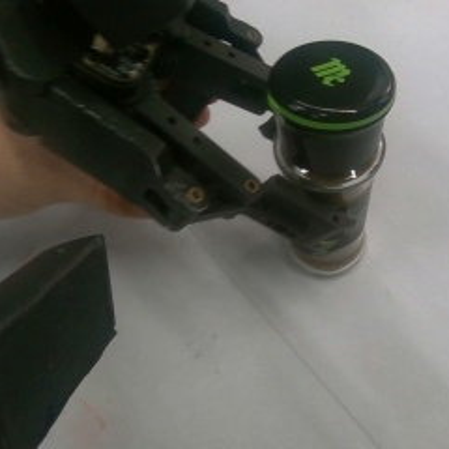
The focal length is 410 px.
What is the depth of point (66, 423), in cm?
18.1
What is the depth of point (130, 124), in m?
0.114
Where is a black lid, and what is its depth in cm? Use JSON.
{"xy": [332, 79], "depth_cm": 12.6}
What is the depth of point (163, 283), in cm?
21.4
